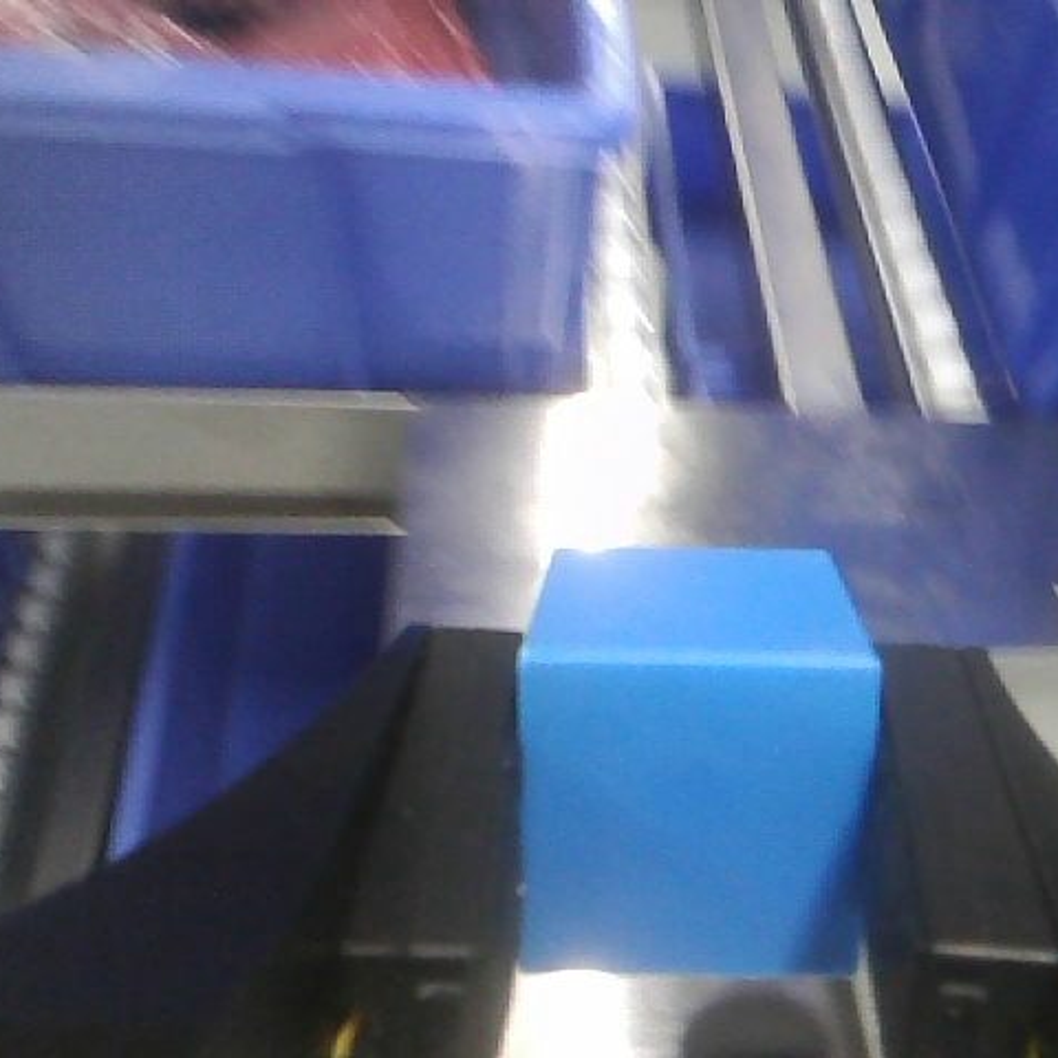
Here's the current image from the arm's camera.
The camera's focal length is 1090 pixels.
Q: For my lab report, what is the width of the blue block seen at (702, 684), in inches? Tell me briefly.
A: Looks like 1.3 in.
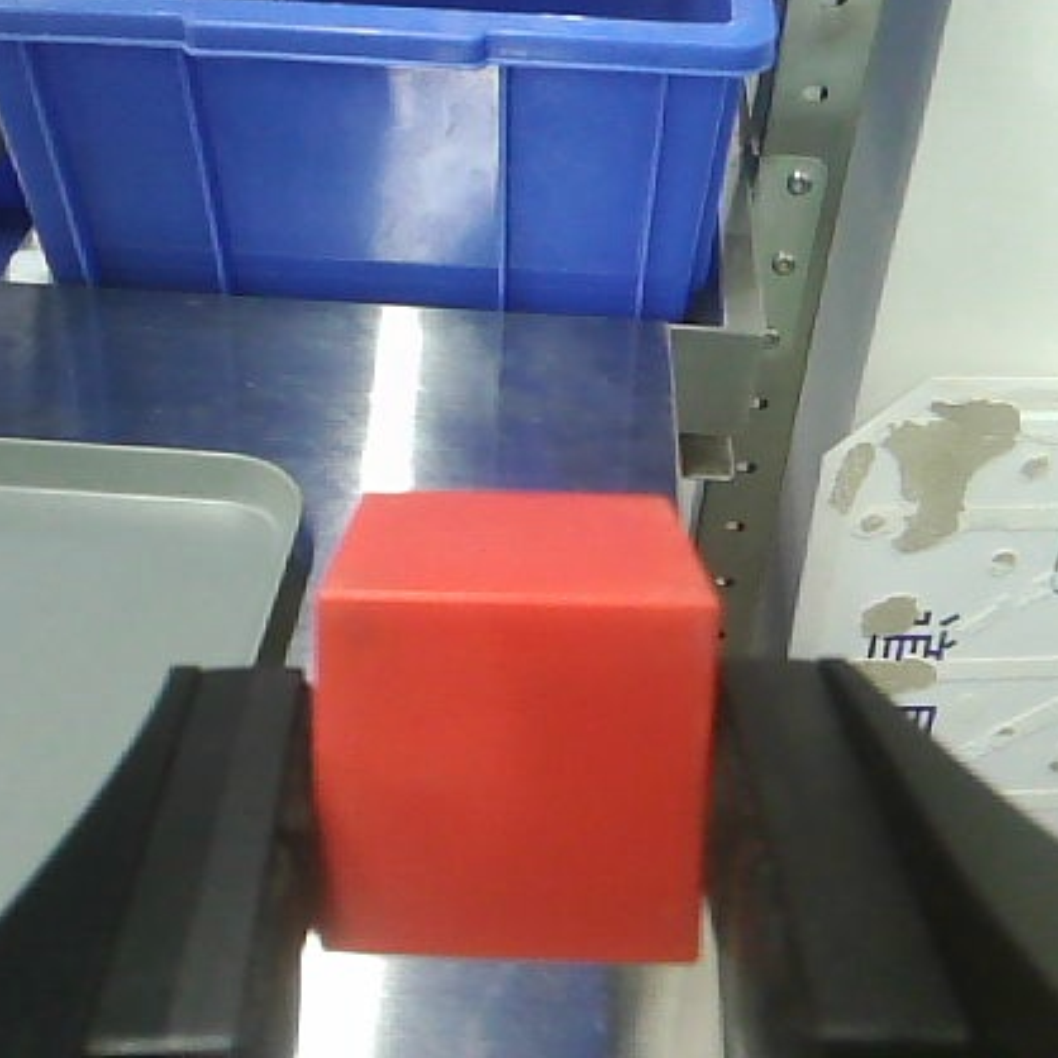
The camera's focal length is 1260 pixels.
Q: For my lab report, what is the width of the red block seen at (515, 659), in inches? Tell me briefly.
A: Looks like 1.3 in.
